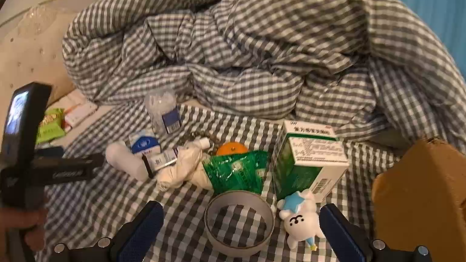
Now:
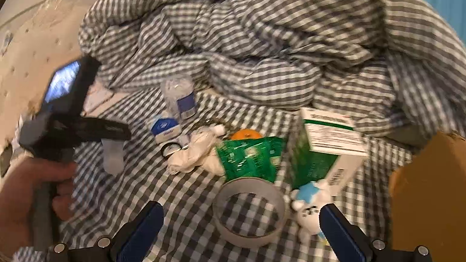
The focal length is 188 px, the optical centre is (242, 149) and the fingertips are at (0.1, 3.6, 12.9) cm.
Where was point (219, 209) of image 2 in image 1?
[209, 222]
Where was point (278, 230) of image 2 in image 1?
[267, 239]
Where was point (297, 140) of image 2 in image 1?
[282, 151]
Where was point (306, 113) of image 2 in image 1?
[290, 126]
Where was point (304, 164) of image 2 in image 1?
[288, 175]
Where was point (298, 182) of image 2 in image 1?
[284, 192]
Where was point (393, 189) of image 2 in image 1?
[375, 195]
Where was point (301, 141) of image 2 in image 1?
[285, 152]
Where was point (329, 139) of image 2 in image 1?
[312, 152]
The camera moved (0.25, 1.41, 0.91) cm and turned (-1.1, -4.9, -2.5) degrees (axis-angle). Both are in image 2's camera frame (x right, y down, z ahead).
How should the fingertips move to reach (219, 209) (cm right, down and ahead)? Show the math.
In image 1: (209, 222)
Lens distortion: small
Corrected for the turn = (209, 222) rotated by (1.1, 4.9, 2.5) degrees = (223, 216)
Disparity in y = 216 − 209 = 7 px, too small to triangulate
Depth ≈ 22.1 cm
Right of the camera ≈ -2.9 cm
Down from the camera ≈ 7.4 cm
Offset = (right, down, depth) − fingertips = (-2.9, 7.4, 22.1) − (0.1, 3.6, 12.9) = (-3.0, 3.8, 9.2) cm
Is that point where the fingertips would close? no
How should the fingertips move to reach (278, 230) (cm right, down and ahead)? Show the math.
In image 1: (267, 239)
Lens distortion: small
Corrected for the turn = (267, 239) rotated by (1.1, 4.9, 2.5) degrees = (279, 237)
Disparity in y = 237 − 230 = 7 px, too small to triangulate
Depth ≈ 18.9 cm
Right of the camera ≈ 3.9 cm
Down from the camera ≈ 8.9 cm
Offset = (right, down, depth) − fingertips = (3.9, 8.9, 18.9) − (0.1, 3.6, 12.9) = (3.8, 5.3, 6.0) cm
Is that point where the fingertips would close? no
